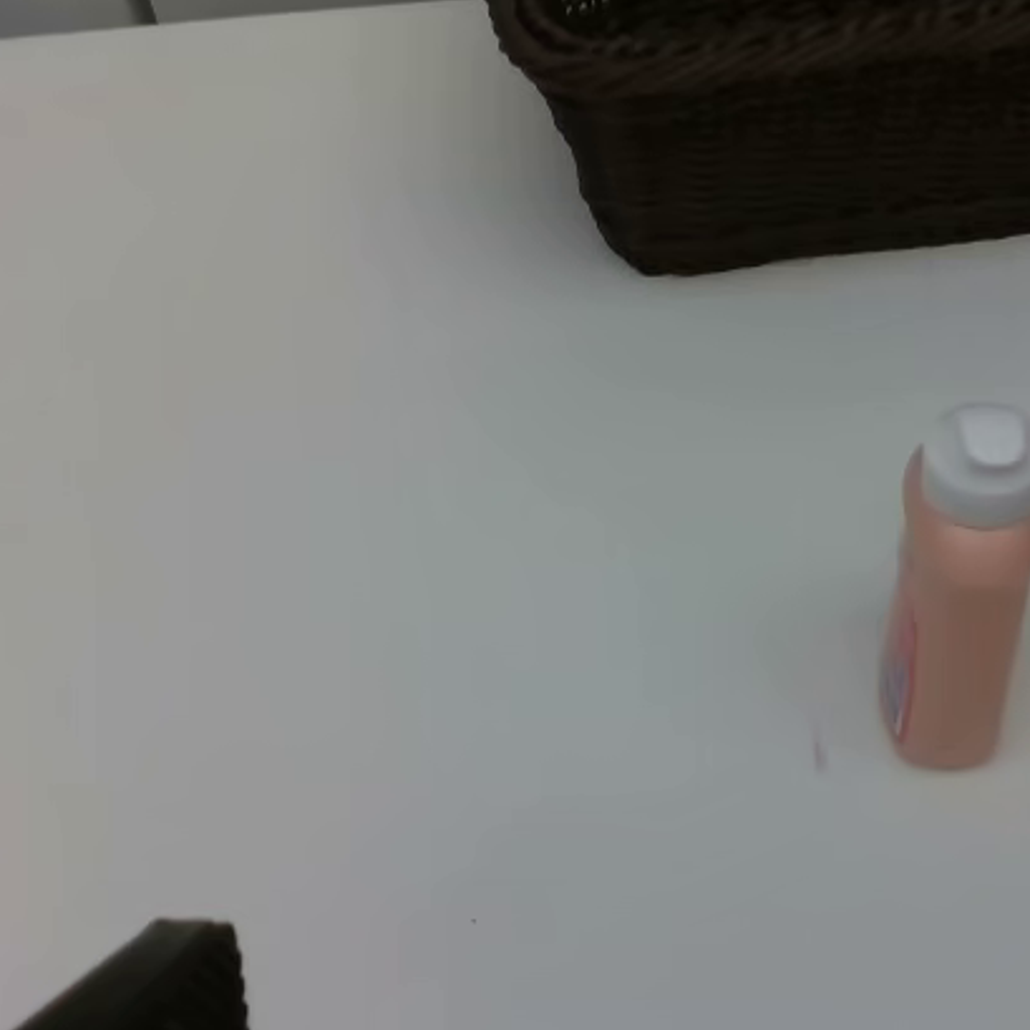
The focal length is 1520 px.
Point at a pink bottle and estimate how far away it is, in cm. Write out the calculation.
Pixel: (978, 474)
Opposite edges: (900, 578), (1025, 594)
Size in pixels = sqrt((1025 - 900)**2 + (594 - 578)**2) = 126 px
True size ~ 3.0 cm
Depth = focal length * true size / size in pixels = 1520 * 3.0 / 126 = 36.2 cm
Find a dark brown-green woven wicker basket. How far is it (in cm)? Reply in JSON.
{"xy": [754, 122], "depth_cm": 50.4}
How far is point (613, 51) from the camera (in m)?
0.475
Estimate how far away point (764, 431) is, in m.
0.512
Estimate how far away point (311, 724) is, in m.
0.441
